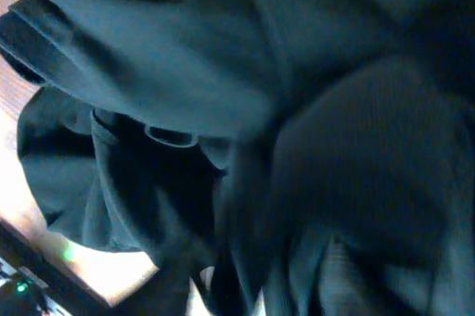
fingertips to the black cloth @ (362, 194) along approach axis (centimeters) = 2
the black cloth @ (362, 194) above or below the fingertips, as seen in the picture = above
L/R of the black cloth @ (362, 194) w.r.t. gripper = right
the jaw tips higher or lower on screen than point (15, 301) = higher
